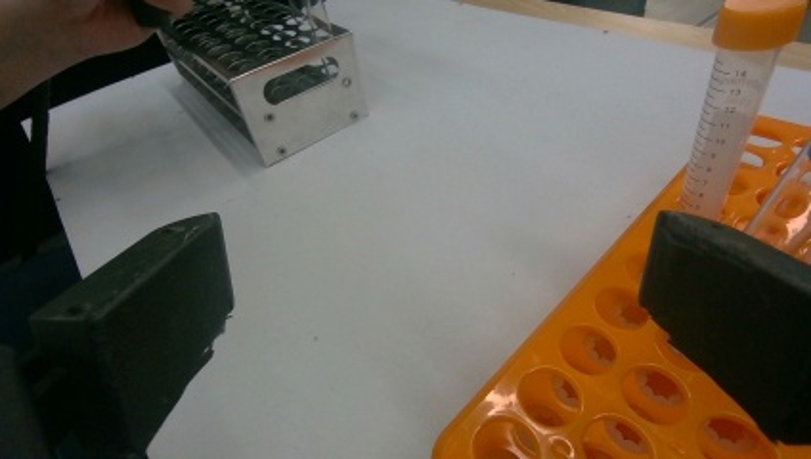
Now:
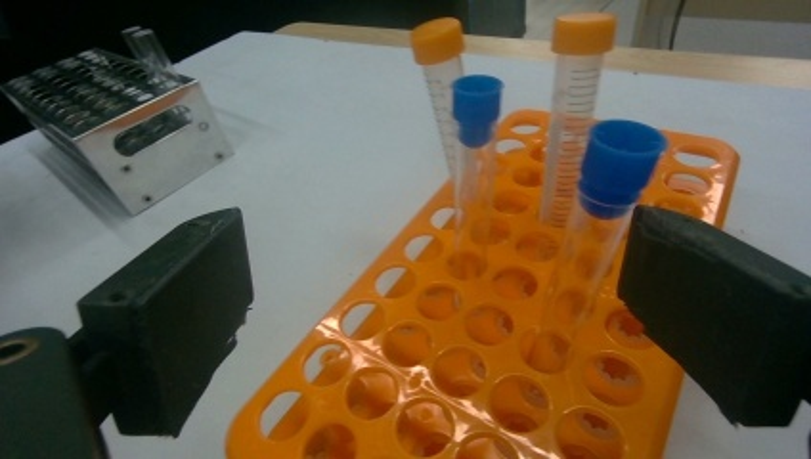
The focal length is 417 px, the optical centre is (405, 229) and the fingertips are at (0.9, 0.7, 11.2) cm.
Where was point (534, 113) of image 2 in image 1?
[771, 121]
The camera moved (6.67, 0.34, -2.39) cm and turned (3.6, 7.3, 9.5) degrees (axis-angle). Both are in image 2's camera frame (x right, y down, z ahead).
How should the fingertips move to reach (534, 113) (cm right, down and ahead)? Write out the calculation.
In image 1: (771, 121)
Lens distortion: small
Without the rotation = (771, 121) rotated by (-3.6, -7.3, -9.5) degrees = (664, 109)
Parallax in x = 664 − 534 = 130 px
Pixels from centre = 664 − 405 = 259 px
Depth = (focal length × move right − pixels from centre × move ahead) / parallax = (417 × 6.67 − 259 × (-2.39)) / 130 = (2781.39 − (-619.01)) / 130 = 3400.4 / 130 = 26.2 cm
Right of the camera = (x − centre x) × depth / focal length = (534 − 405) × 26.2 / 417 = 8.1 cm
Down from the camera = (y − centre y) × depth / focal length = (113 − 229) × 26.2 / 417 = -7.3 cm
Offset = (right, down, depth) − fingertips = (8.1, -7.3, 26.2) − (0.9, 0.7, 11.2) = (7.2, -8.0, 15.0) cm
Would the fingertips close on that exact spot? no
